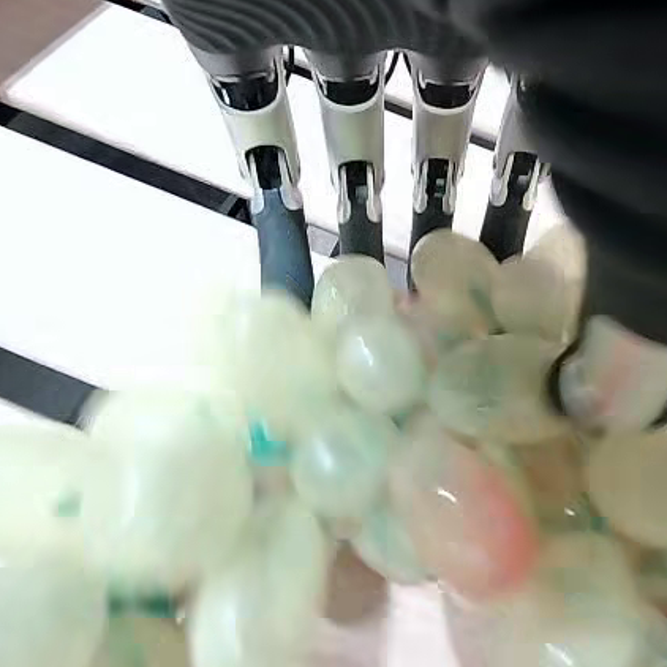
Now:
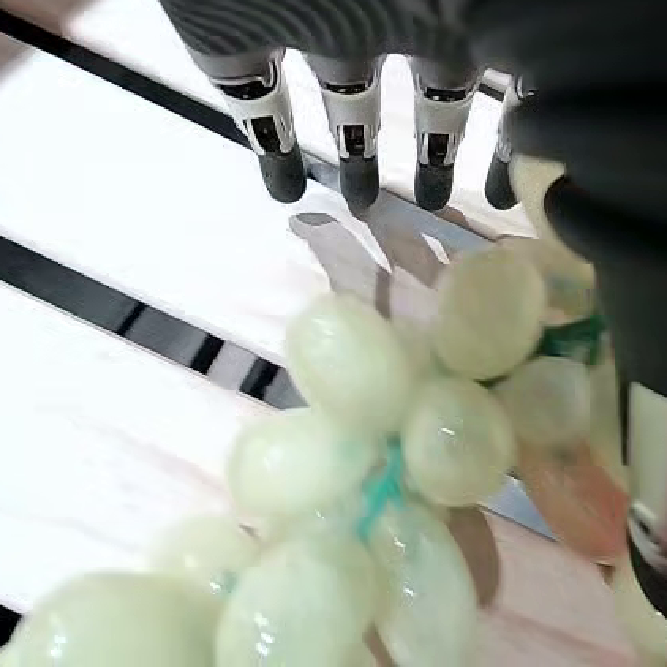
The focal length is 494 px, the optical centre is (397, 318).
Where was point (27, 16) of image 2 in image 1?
out of view
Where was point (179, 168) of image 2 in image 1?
[119, 227]
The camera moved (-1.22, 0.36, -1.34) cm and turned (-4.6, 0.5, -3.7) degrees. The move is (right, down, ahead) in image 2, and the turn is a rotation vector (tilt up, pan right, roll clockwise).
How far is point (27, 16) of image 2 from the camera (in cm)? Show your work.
In image 1: out of view, so can't triangulate
Depth: about 16.5 cm
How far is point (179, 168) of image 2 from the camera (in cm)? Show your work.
In image 1: (119, 227)
Lens distortion: small
With the camera's turn undone = (119, 227) rotated by (4.6, -0.5, 3.7) degrees = (116, 166)
Parallax in x = 116 - 179 = -63 px
Pixels from centre = 116 - 397 = -281 px
Depth = (focal length * move right - pixels from centre * move ahead) / parallax = (494 * (-1.22) - (-281) * (-1.34)) / (-63) = (-602.68 - 376.54) / (-63) = -979.22 / (-63) = 15.5 cm
